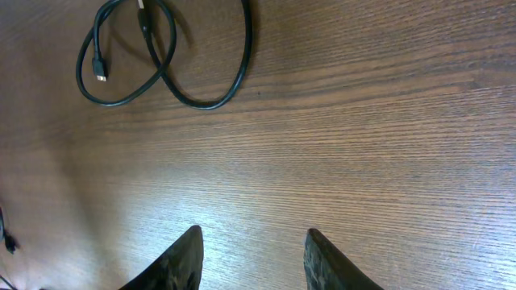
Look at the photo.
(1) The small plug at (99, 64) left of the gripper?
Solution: Yes.
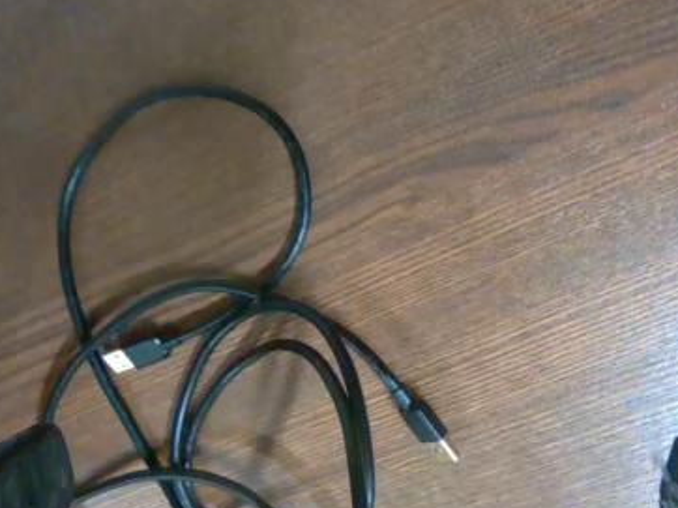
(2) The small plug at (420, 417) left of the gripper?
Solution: No.
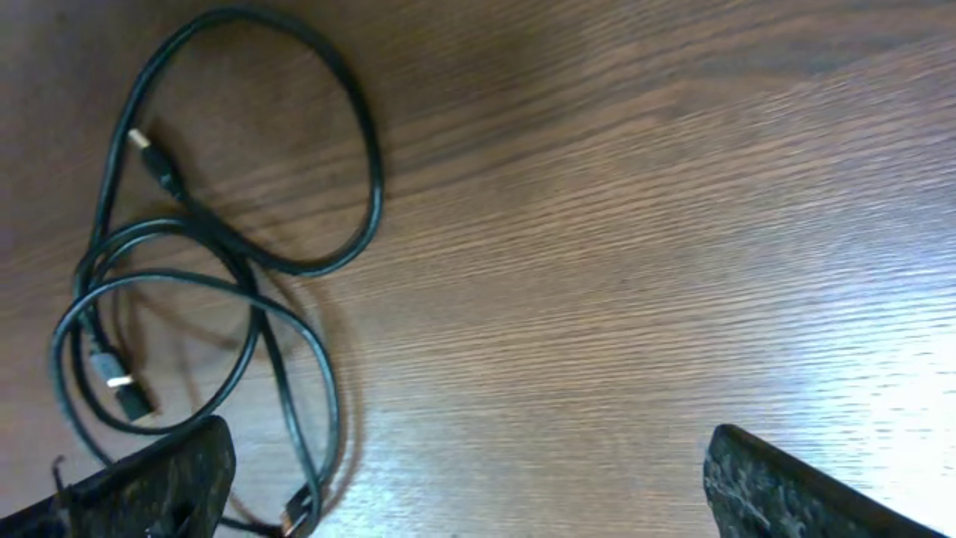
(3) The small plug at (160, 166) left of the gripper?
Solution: Yes.
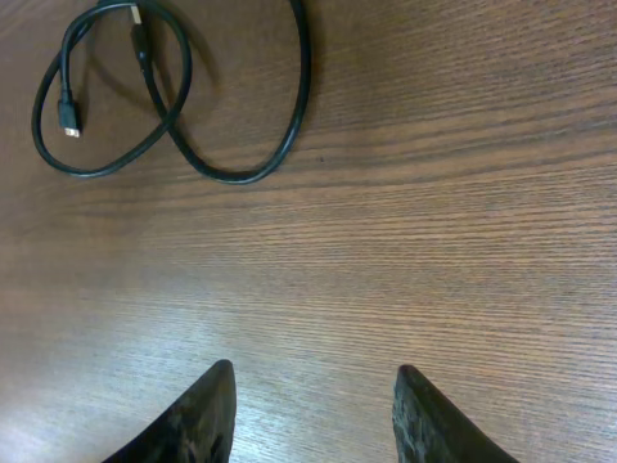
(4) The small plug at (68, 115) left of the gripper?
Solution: Yes.
